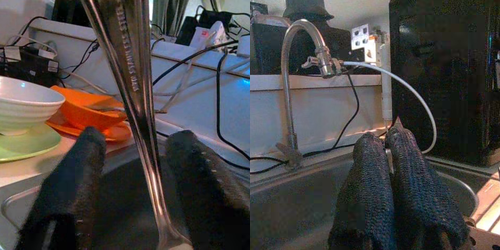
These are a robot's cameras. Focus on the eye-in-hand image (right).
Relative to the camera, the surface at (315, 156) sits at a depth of 608 millimeters.
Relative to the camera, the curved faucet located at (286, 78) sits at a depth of 488 millimeters.
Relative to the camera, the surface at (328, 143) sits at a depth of 649 millimeters.
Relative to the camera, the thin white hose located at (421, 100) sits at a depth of 472 millimeters.
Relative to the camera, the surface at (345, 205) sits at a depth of 60 millimeters.
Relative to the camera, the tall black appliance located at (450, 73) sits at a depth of 517 millimeters.
